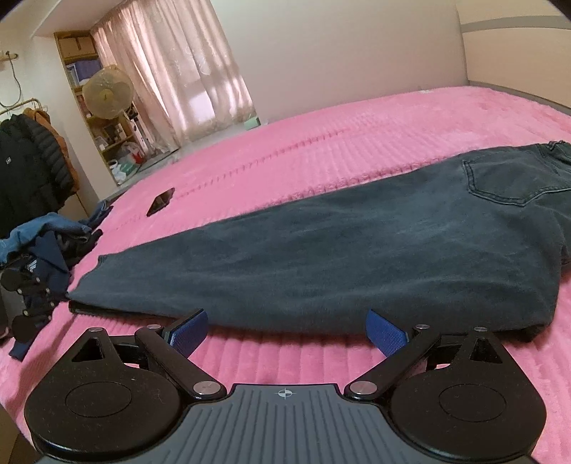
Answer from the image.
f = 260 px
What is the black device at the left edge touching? It is touching the end of the dark garment on the bed.
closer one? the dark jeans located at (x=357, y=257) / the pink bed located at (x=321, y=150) dark jeans
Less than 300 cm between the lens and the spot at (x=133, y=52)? yes
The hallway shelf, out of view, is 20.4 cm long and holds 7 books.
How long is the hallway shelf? The hallway shelf is 20.4 cm long.
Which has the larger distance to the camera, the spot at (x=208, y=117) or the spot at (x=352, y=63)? spot at (x=208, y=117)
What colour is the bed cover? The bed cover is pink.
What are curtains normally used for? Covering a window
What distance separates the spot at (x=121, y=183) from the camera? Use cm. 200.7
